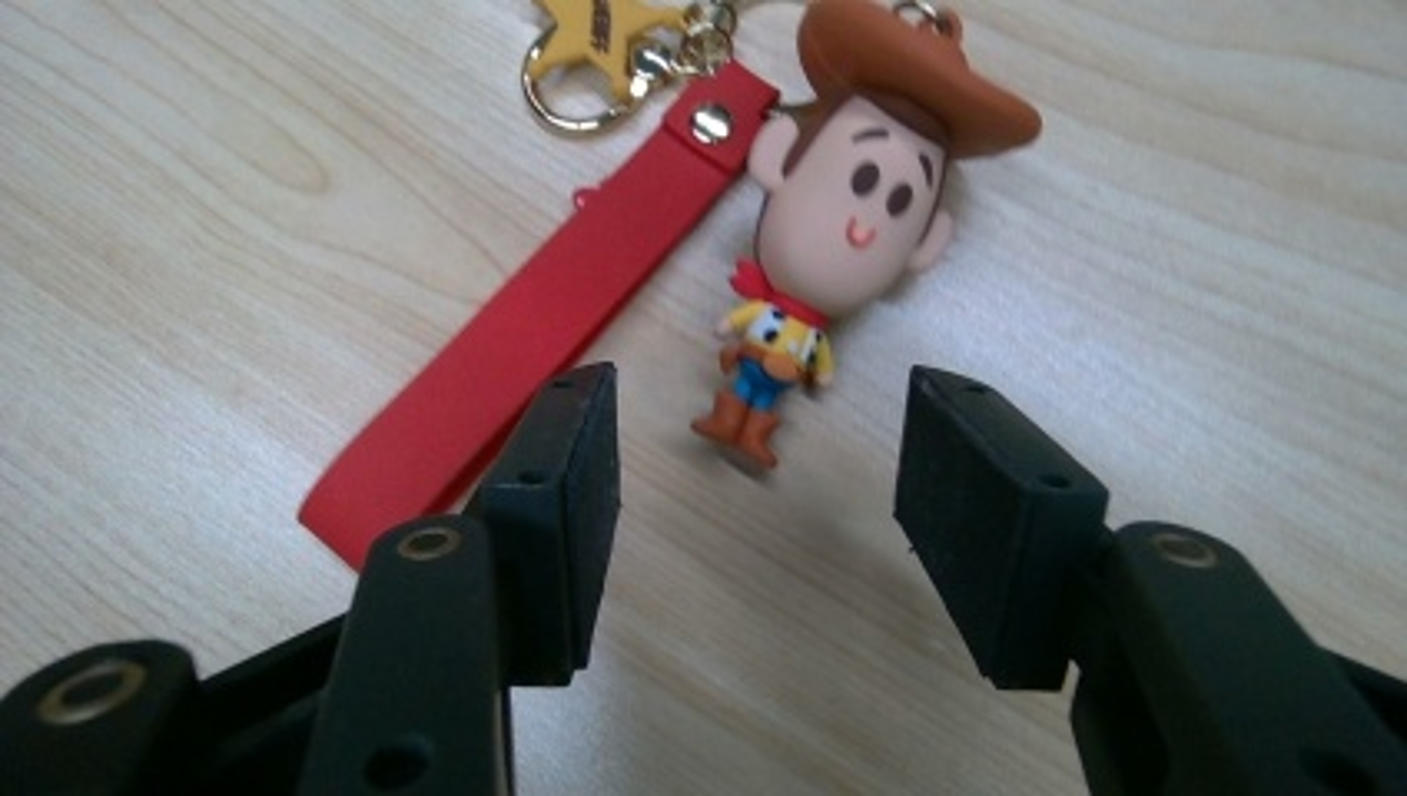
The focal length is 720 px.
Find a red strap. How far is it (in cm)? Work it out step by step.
Position in the image: (423, 452)
Edges: (331, 545), (768, 86)
Size in the image = sqrt((768 - 331)^2 + (545 - 86)^2) = 634 px
Real size ≈ 10.7 cm
Depth = focal length * real size / size in the image = 720 * 10.7 / 634 = 12.2 cm
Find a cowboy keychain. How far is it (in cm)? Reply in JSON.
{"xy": [907, 114], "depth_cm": 10.7}
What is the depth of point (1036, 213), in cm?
13.1
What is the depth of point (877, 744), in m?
0.118
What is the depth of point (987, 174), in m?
0.133
